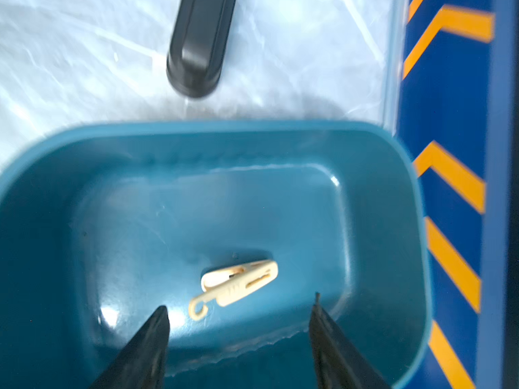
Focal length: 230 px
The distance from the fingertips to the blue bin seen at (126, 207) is 11.2cm.
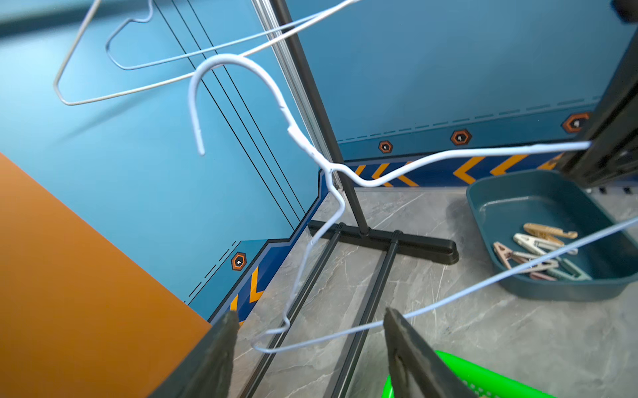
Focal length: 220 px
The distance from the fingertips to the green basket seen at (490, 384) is 28.5cm.
